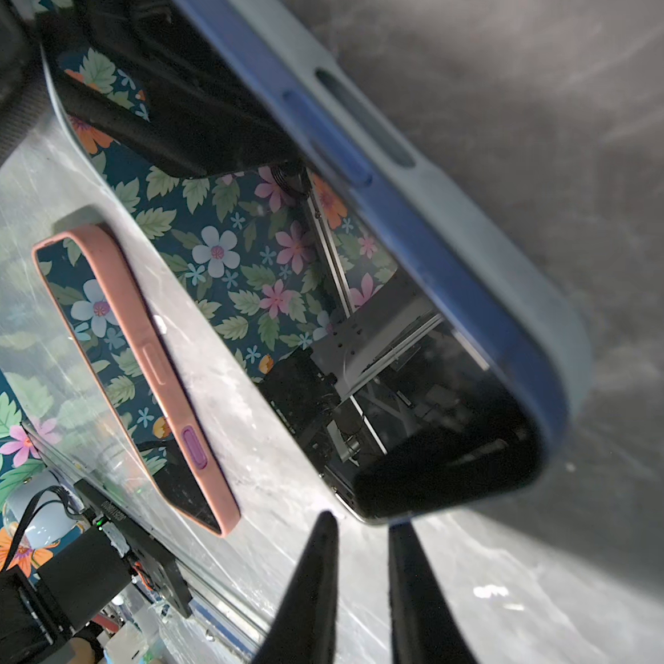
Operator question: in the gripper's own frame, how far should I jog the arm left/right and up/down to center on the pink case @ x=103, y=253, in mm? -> 97 millimeters to the left / 39 millimeters up.
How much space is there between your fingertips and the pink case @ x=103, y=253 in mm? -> 132 millimeters.
